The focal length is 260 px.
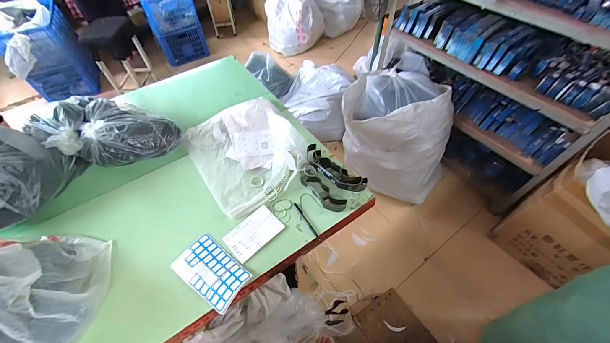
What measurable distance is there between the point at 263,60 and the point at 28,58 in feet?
5.623

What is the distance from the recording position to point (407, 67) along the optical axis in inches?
57.29

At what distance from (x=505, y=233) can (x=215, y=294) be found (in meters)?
1.512

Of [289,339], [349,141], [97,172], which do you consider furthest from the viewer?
[349,141]

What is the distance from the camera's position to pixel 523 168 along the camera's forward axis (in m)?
1.302

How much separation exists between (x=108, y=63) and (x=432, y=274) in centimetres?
263.1

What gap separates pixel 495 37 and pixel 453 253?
1069mm

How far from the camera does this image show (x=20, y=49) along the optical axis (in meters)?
1.831

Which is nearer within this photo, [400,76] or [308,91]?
[400,76]

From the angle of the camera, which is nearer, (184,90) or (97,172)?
(97,172)

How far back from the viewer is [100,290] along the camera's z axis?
66.1 cm

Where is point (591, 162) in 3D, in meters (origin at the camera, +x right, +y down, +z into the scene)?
(1.216, -0.038, 1.118)

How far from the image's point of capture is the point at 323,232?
2.530 ft

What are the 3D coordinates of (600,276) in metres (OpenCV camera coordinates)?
(0.790, 0.282, 0.704)

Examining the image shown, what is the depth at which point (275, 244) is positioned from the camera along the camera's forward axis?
2.465 feet

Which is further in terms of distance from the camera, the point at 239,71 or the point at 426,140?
the point at 426,140

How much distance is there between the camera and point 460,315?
128.6 cm

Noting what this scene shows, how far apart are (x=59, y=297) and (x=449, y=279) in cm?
156.6

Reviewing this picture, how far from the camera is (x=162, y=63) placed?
2418 millimetres

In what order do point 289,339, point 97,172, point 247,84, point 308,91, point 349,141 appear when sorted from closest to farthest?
point 289,339
point 97,172
point 247,84
point 349,141
point 308,91

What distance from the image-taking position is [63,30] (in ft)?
6.382

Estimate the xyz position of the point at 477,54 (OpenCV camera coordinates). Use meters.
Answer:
(0.778, -0.528, 1.188)

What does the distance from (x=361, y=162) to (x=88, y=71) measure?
2303 millimetres
